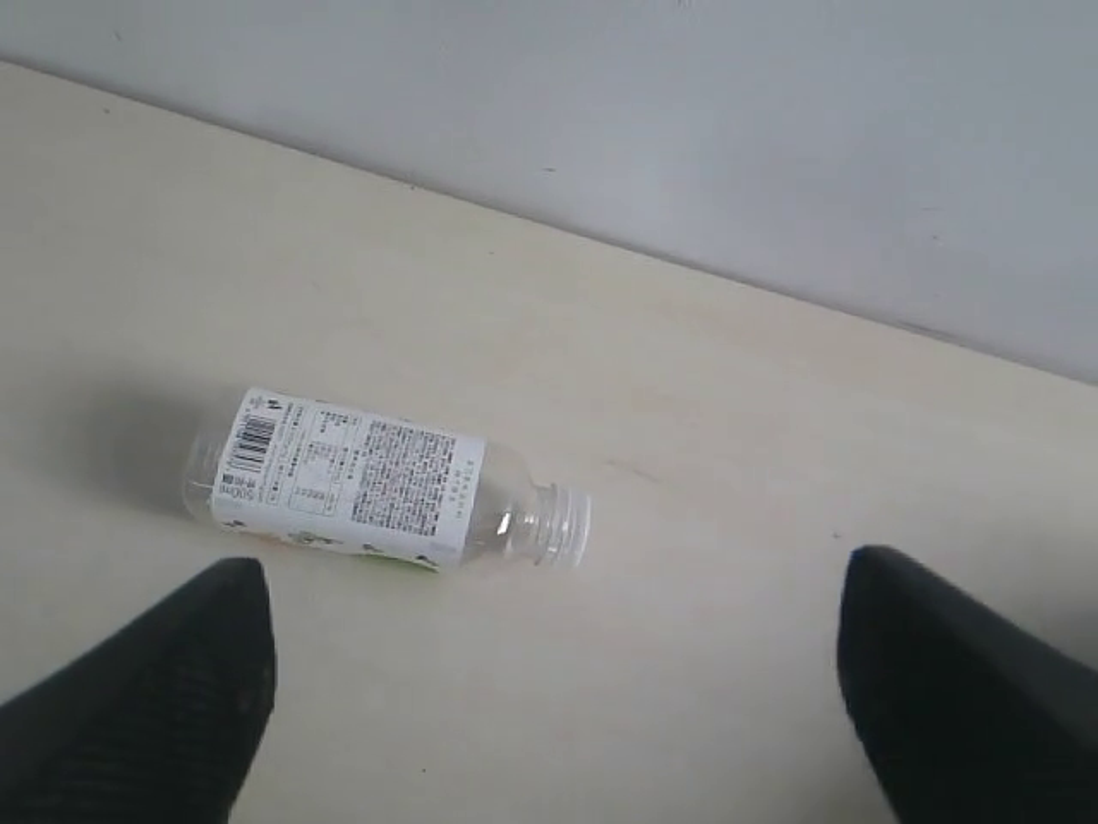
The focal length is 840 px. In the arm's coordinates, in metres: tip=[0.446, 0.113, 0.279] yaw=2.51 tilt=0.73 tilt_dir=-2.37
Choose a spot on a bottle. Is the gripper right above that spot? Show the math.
Bottle: at (378, 486)
Spot straight below the gripper: (438, 673)
Offset right in the picture ~ -0.034 m
Offset up in the picture ~ 0.075 m
Picture right, in the arm's axes = (cos(yaw), sin(yaw)) = (cos(2.51), sin(2.51)) = (-0.807, 0.590)
Picture up, in the arm's axes = (-sin(yaw), cos(yaw)) = (-0.590, -0.807)
Move = offset right * picture right + offset up * picture up = -0.034 * (-0.807, 0.590) + 0.075 * (-0.590, -0.807) = (-0.017, -0.081) m
Goal = tip + move = (0.446, 0.113) + (-0.017, -0.081) = (0.429, 0.032) m
Distance to move = sqrt((-0.017)**2 + (-0.081)**2) = 0.083 m
Lined up (within 0.02 m)? 0.083 >= 0.02, so no
